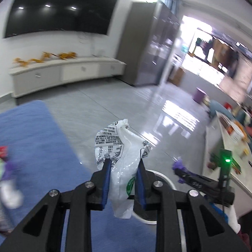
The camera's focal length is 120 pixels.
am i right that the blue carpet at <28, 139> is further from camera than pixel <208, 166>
No
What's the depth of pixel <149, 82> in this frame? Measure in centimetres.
242.7 centimetres
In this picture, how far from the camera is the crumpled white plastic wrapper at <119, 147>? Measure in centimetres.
13.0 centimetres
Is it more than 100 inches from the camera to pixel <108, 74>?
No
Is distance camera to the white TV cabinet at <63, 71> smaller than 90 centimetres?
No
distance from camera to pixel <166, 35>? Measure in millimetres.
1764 millimetres
